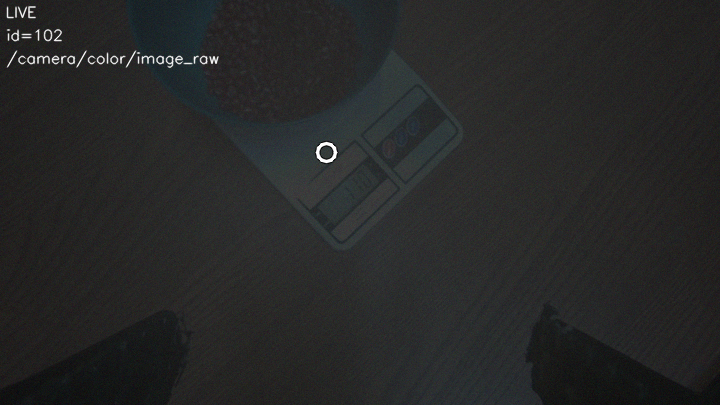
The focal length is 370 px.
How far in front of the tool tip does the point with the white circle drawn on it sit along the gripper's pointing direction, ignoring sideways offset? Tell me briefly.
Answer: It's 214 millimetres.
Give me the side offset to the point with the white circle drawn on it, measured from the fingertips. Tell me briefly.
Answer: That's 28 millimetres left.
